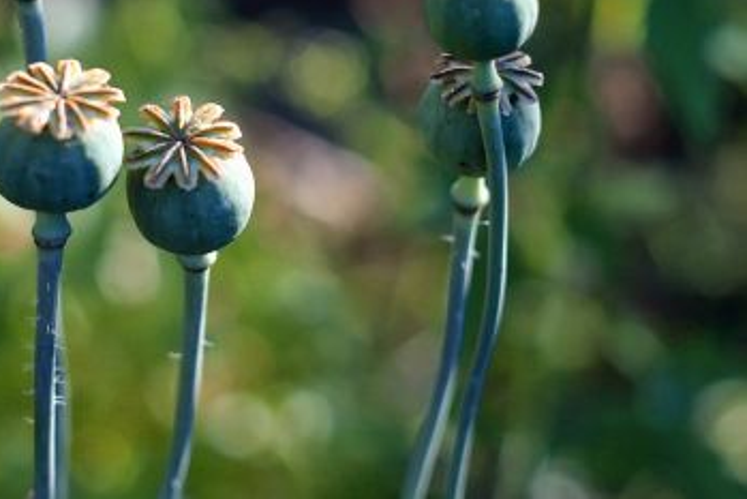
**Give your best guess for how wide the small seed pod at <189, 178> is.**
about 0.033 m

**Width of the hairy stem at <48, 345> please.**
about 0.006 m

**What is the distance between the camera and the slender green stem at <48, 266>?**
about 0.738 m

